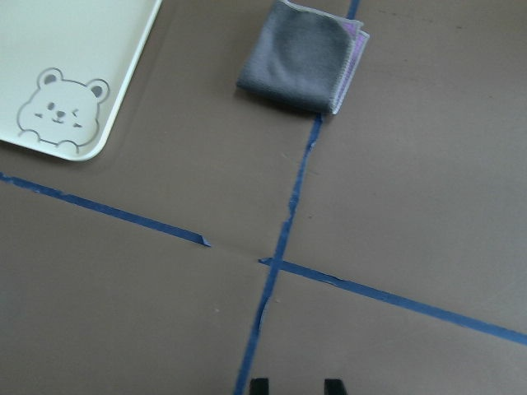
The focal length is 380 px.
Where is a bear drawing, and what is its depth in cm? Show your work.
Position in the image: (59, 114)
Opposite edges: (52, 144), (69, 80)
Size in pixels = √((69 − 52)² + (144 − 80)²) = 66 px
Physical size ≈ 8.5 cm
Depth = focal length × physical size ÷ size in pixels = 380 × 8.5 ÷ 66 = 48.9 cm
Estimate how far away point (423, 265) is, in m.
0.388
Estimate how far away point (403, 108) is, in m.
0.428
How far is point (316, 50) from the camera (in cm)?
43.9
